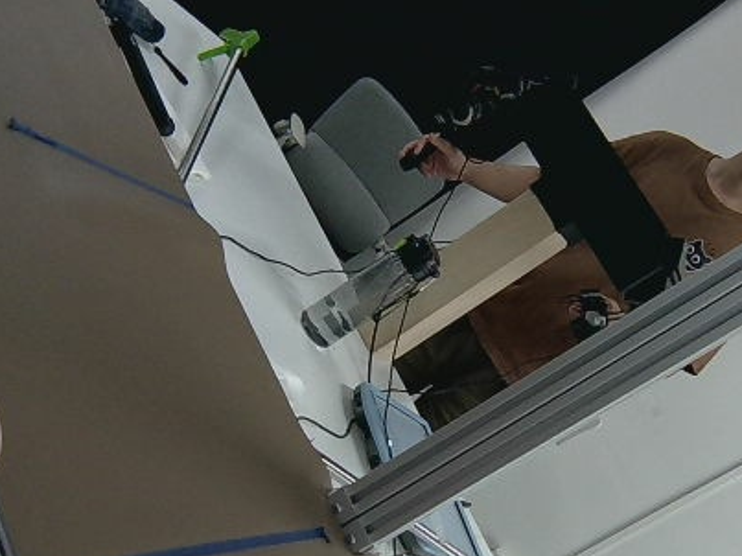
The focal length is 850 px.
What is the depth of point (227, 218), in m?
1.30
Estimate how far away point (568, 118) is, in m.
1.47
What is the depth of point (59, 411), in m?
0.57
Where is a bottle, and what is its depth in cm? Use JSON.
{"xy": [371, 291], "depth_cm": 130.4}
